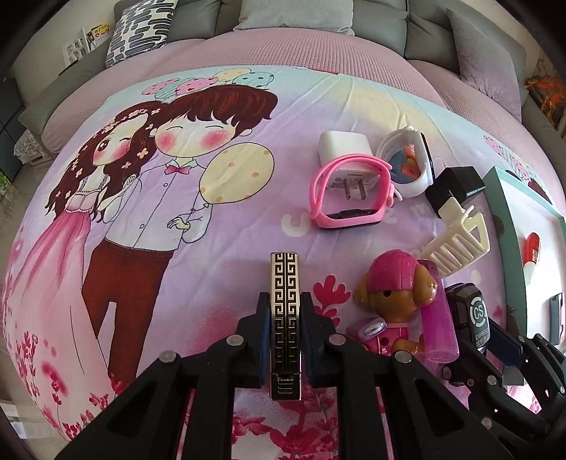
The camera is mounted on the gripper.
Tell me if the spot at [344, 206] is nearer to the camera than 30 cm. Answer yes or no.

yes

farther from camera: the spot at [282, 93] than the spot at [255, 153]? Answer yes or no.

yes

Can you tell me which is farther away, the spot at [233, 161] or the spot at [336, 172]?

spot at [233, 161]

Find the depth of the spot at [419, 365]. Measure in cm. Digits only.

5.8

What distance separates the spot at [344, 206] from the spot at [233, 161], in cm? Digits only.

10.0

